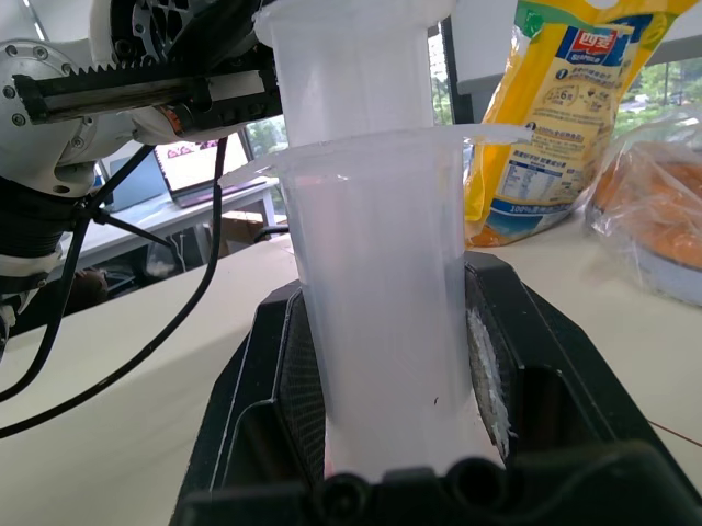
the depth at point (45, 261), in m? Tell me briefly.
In this image, the depth of point (45, 261) is roughly 0.238 m.
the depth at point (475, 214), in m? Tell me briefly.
In this image, the depth of point (475, 214) is roughly 0.433 m.
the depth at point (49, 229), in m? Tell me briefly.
In this image, the depth of point (49, 229) is roughly 0.226 m.
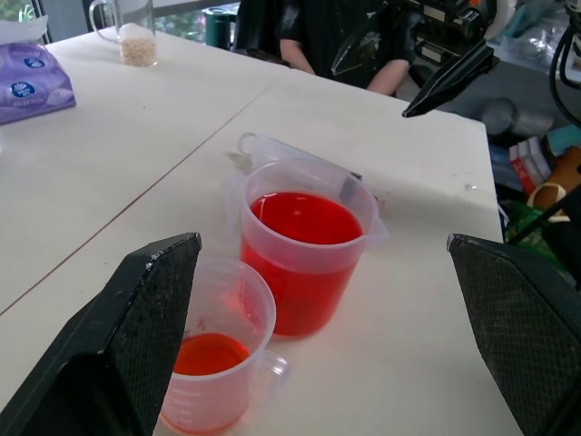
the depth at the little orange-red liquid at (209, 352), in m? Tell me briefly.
In this image, the depth of the little orange-red liquid at (209, 352) is roughly 0.229 m.
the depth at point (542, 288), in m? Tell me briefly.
In this image, the depth of point (542, 288) is roughly 0.066 m.
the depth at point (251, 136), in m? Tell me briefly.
In this image, the depth of point (251, 136) is roughly 0.465 m.
